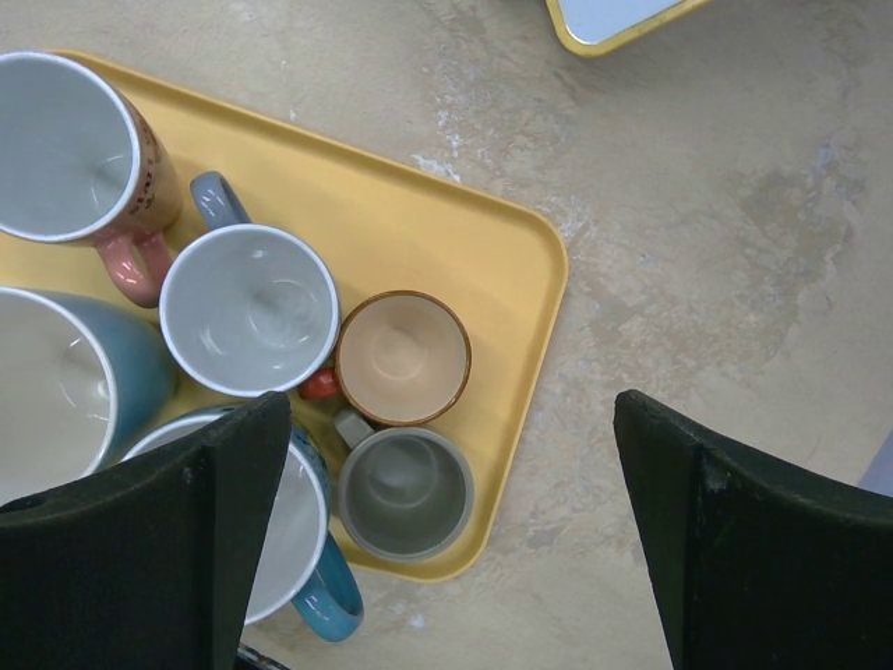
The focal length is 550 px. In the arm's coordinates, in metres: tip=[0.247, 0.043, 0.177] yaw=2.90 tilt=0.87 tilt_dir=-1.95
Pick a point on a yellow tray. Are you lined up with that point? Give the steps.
Yellow tray: at (392, 226)
Going straight down, the gripper lands at: (410, 360)
Offset right in the image ≈ -0.009 m
Offset up in the image ≈ 0.075 m
Image right, in the arm's axes = (cos(yaw), sin(yaw)) = (cos(2.90), sin(2.90)) = (-0.971, 0.239)
Image up, in the arm's axes = (-sin(yaw), cos(yaw)) = (-0.239, -0.971)
Move = offset right * image right + offset up * image up = -0.009 * (-0.971, 0.239) + 0.075 * (-0.239, -0.971) = (-0.009, -0.075) m
New position = tip + move = (0.247, 0.043) + (-0.009, -0.075) = (0.238, -0.032) m
Distance to move = sqrt((-0.009)^2 + (-0.075)^2) = 0.076 m
Lined up (within 0.02 m)? 0.076 >= 0.02, so no
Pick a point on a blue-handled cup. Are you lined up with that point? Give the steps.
Blue-handled cup: at (302, 568)
Going straight down, the gripper lands at: (410, 360)
Offset right in the image ≈ -0.050 m
Offset up in the image ≈ -0.074 m
Image right, in the arm's axes = (cos(yaw), sin(yaw)) = (cos(2.90), sin(2.90)) = (-0.971, 0.239)
Image up, in the arm's axes = (-sin(yaw), cos(yaw)) = (-0.239, -0.971)
Move = offset right * image right + offset up * image up = -0.050 * (-0.971, 0.239) + (-0.074) * (-0.239, -0.971) = (0.066, 0.060) m
New position = tip + move = (0.247, 0.043) + (0.066, 0.060) = (0.313, 0.103) m
Distance to move = sqrt(0.066^2 + 0.060^2) = 0.089 m
Lined up (within 0.02 m)? 0.089 >= 0.02, so no
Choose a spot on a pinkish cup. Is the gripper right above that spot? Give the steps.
Pinkish cup: at (88, 177)
Going straight down, the gripper lands at: (410, 360)
Offset right in the image ≈ -0.159 m
Offset up in the image ≈ 0.094 m
Image right, in the arm's axes = (cos(yaw), sin(yaw)) = (cos(2.90), sin(2.90)) = (-0.971, 0.239)
Image up, in the arm's axes = (-sin(yaw), cos(yaw)) = (-0.239, -0.971)
Move = offset right * image right + offset up * image up = -0.159 * (-0.971, 0.239) + 0.094 * (-0.239, -0.971) = (0.132, -0.129) m
New position = tip + move = (0.247, 0.043) + (0.132, -0.129) = (0.379, -0.086) m
Distance to move = sqrt(0.132^2 + (-0.129)^2) = 0.185 m
Lined up (within 0.02 m)? 0.185 >= 0.02, so no
